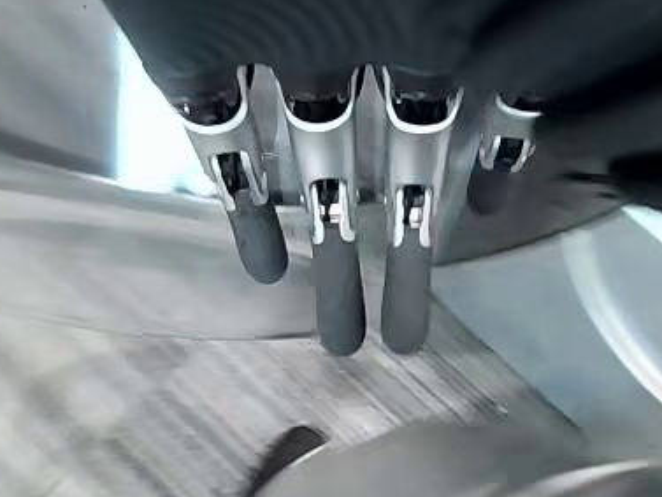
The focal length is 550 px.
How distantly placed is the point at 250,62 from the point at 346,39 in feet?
0.064

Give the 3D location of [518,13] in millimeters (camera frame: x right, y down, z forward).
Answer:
(22, -27, 65)

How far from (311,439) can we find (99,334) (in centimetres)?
24.8

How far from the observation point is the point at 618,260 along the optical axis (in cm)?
37.2

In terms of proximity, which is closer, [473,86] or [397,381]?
[473,86]

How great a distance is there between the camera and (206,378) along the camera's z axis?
0.583m

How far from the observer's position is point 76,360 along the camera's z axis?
23.14 inches

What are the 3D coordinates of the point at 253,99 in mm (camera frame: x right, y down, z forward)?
(-16, -32, 124)

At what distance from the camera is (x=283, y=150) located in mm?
150

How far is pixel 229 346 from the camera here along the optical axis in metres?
0.594

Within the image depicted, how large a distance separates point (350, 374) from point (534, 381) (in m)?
0.200

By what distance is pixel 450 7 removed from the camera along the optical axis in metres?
0.068

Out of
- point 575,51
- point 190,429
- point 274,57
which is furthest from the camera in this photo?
point 190,429

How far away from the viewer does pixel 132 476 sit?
0.552 metres

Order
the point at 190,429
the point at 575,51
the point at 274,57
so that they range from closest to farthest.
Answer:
1. the point at 575,51
2. the point at 274,57
3. the point at 190,429

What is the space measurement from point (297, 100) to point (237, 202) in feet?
0.110

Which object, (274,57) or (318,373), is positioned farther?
(318,373)

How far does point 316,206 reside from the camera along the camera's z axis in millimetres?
136

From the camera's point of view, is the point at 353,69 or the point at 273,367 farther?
the point at 273,367

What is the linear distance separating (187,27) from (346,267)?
8.1 cm

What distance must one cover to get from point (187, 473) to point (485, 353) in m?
0.336

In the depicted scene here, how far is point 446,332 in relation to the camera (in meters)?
0.599

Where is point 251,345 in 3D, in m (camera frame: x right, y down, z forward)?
(-0.084, 0.105, 0.594)
